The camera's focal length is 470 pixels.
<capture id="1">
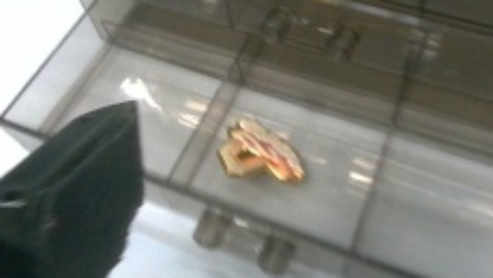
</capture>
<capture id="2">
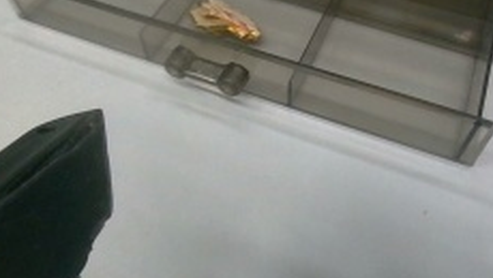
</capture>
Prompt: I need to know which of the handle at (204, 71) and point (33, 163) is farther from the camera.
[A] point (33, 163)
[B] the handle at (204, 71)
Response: B

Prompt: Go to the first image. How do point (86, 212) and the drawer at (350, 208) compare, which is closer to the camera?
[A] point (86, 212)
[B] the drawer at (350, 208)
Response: A

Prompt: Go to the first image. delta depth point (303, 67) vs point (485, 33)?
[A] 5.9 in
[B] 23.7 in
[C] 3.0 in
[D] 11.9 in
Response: C

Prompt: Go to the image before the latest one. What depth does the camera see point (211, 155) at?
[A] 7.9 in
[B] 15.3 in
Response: A

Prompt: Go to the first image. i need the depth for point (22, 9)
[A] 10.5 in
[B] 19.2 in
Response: A

